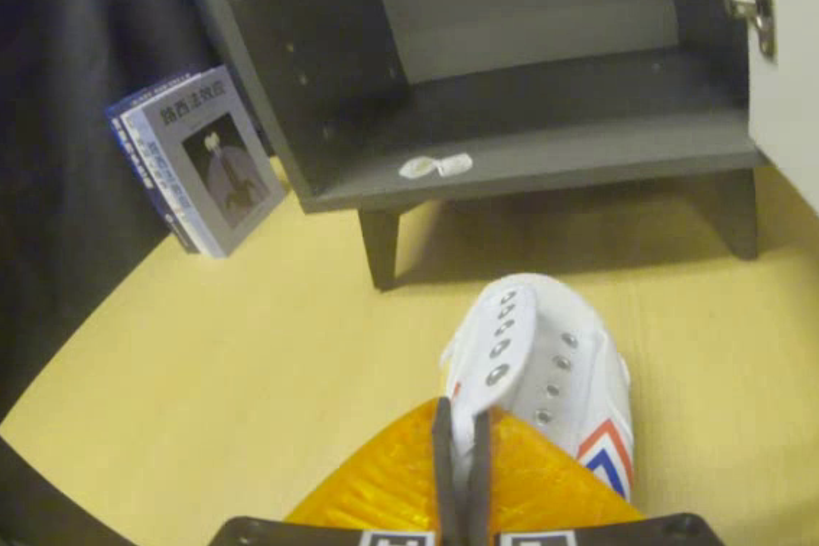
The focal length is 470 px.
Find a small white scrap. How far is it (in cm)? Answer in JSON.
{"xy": [429, 165], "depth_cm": 35.4}
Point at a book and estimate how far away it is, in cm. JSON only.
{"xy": [198, 158], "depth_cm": 54.1}
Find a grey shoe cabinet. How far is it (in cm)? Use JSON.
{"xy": [527, 158], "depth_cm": 32.3}
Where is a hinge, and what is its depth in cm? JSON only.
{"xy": [756, 10], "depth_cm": 21.3}
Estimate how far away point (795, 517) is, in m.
0.149
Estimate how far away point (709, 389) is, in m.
0.247
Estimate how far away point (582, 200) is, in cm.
47.3
